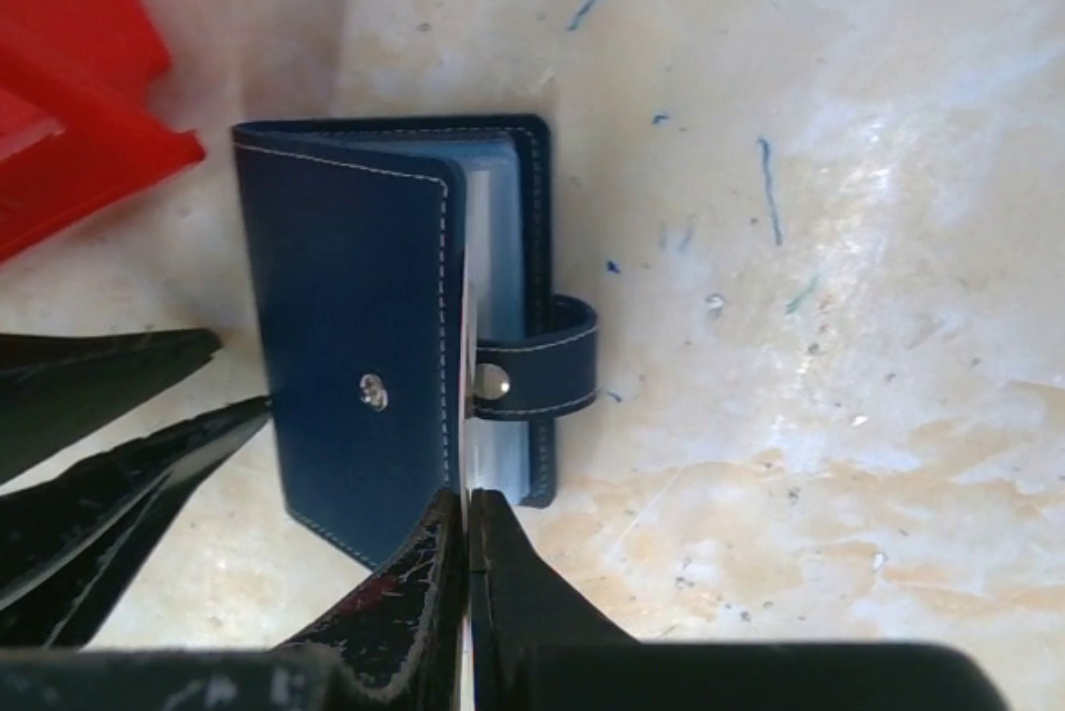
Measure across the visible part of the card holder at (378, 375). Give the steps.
Real size ≈ 8.4 cm
Edge pixels: (262, 352), (586, 304)
Size in pixels = √((586 − 262)² + (352 − 304)²) = 328 px
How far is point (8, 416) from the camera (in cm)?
17.6
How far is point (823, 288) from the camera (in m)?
0.18
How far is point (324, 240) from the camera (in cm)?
17.0
